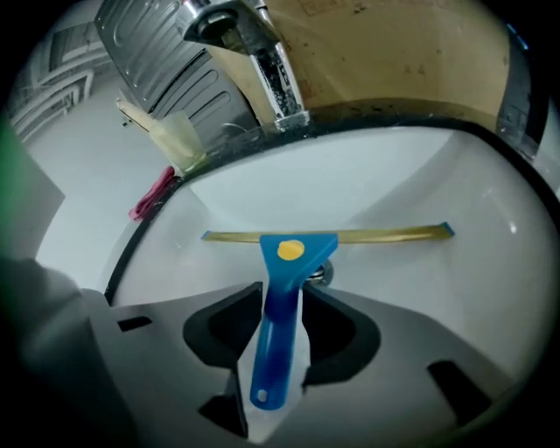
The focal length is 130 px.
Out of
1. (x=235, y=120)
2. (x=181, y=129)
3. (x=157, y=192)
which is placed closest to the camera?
(x=181, y=129)

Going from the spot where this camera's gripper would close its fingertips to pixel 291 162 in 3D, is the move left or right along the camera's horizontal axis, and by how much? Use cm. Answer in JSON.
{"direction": "right", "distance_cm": 2.0}

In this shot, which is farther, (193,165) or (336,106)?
(193,165)

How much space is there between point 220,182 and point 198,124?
0.489 meters

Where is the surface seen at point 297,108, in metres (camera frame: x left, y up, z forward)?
(-0.022, 0.130, 0.126)

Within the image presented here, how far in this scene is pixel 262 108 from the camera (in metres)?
0.188

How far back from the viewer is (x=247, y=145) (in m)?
0.143

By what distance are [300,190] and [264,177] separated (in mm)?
47

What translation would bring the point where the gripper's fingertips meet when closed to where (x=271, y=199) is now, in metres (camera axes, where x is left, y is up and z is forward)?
(0.003, 0.082, 0.074)

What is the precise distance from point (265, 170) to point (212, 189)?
10.6 cm

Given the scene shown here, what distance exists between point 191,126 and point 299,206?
25.2 cm

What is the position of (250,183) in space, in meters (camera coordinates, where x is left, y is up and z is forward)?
(0.038, 0.049, 0.169)

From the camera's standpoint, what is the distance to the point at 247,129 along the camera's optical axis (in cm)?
42.9

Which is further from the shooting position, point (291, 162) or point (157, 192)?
point (157, 192)

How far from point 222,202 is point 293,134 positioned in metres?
0.157

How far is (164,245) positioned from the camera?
173mm

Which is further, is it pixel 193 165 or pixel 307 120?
pixel 193 165

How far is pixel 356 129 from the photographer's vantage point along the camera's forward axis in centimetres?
9.3

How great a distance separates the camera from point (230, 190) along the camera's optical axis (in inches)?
7.40

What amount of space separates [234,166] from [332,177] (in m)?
0.117

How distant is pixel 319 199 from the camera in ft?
0.520

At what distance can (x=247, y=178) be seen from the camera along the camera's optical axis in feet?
0.539

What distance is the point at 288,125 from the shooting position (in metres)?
0.137

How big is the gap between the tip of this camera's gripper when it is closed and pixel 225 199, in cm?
15.7

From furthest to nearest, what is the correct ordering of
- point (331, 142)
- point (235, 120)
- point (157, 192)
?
point (235, 120), point (157, 192), point (331, 142)

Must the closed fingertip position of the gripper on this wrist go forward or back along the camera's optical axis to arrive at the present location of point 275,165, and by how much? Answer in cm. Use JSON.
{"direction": "forward", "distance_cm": 3.4}

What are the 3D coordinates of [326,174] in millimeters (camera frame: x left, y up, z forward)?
(-51, 49, 132)
